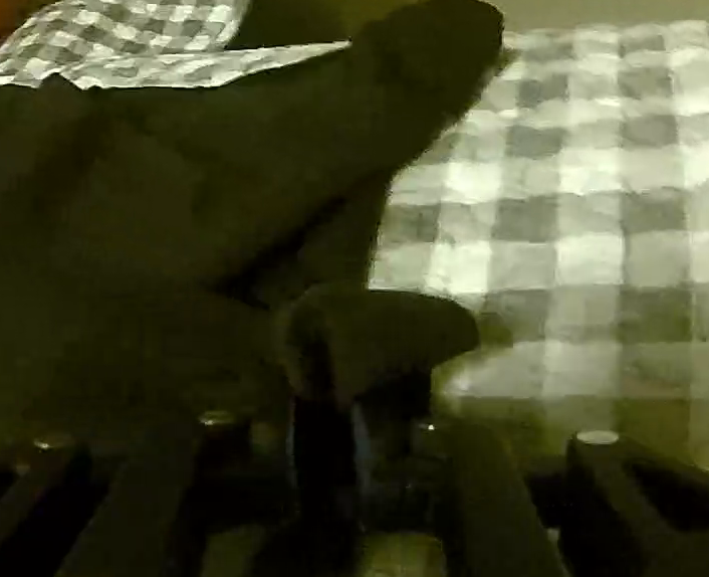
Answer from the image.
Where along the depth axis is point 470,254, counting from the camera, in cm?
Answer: about 19.2cm
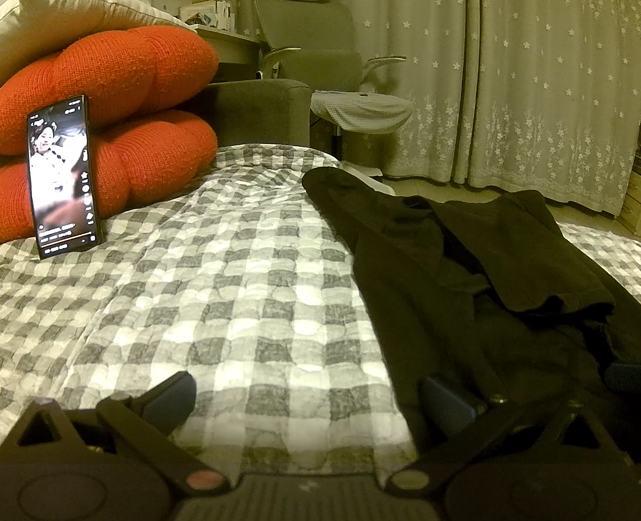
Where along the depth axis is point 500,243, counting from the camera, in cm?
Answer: about 24.4cm
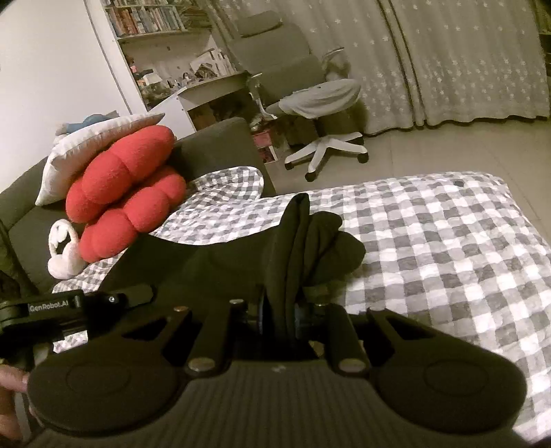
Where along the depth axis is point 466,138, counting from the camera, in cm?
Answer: about 114.8cm
